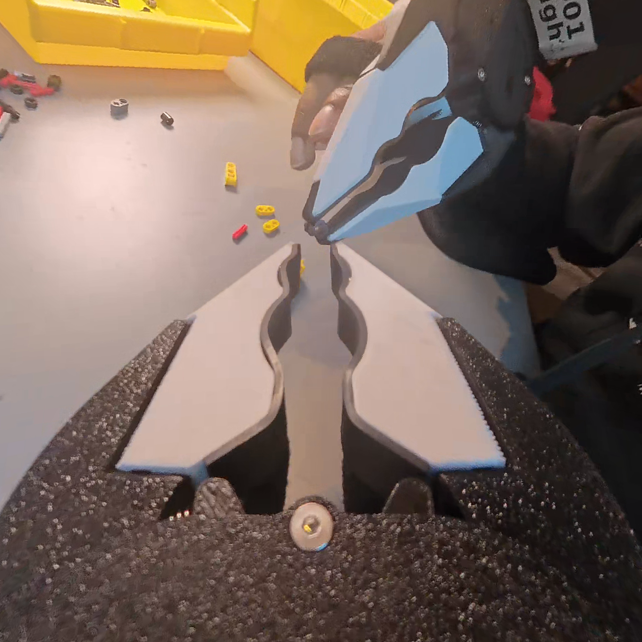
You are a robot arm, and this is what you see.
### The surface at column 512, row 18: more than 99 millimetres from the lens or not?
Yes

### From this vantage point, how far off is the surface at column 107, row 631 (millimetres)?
About 46 millimetres

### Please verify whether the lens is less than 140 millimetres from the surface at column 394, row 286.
Yes

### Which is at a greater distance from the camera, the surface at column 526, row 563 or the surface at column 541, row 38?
The surface at column 541, row 38

